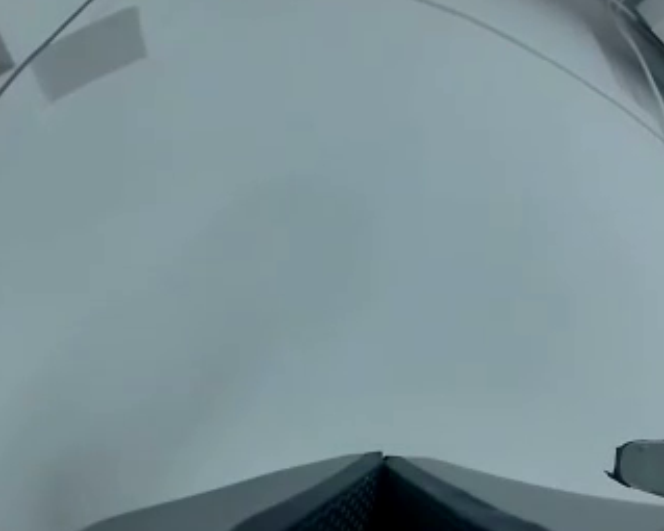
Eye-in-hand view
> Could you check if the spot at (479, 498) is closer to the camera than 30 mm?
nope
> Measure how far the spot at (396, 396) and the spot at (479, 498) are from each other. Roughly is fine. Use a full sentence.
The estimated distance from the spot at (479, 498) to the spot at (396, 396) is 326 mm.
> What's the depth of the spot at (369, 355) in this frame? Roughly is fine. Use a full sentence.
The distance from the camera to the spot at (369, 355) comes out to 383 mm.
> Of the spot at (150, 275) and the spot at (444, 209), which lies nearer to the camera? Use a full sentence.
Of the spot at (150, 275) and the spot at (444, 209), the camera is closer to the spot at (150, 275).
